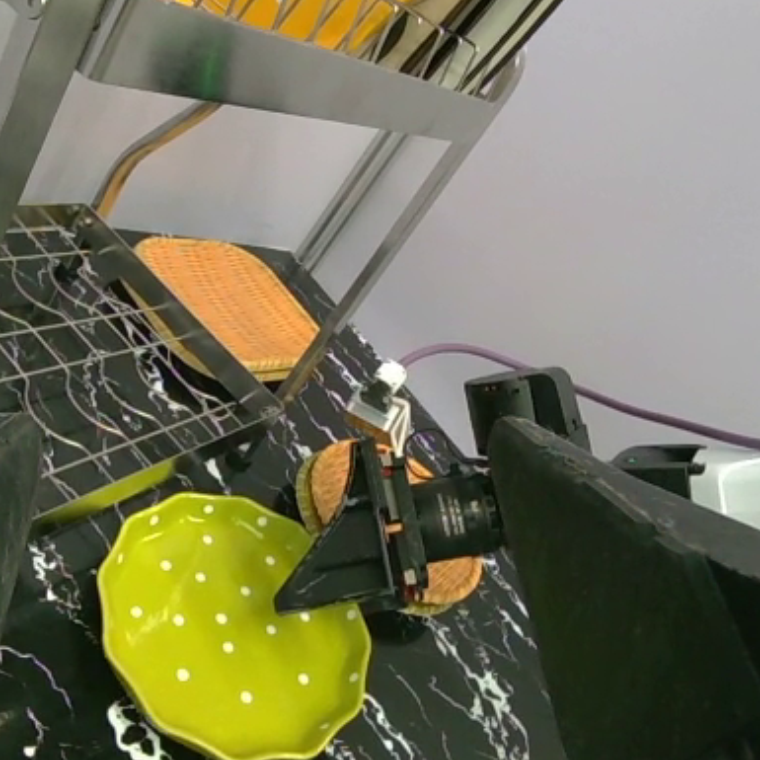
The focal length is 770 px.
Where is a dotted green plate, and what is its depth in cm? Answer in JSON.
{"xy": [249, 684], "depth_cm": 49.7}
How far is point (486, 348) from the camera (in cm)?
94.1
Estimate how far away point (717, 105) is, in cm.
78.1
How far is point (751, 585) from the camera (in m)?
0.073
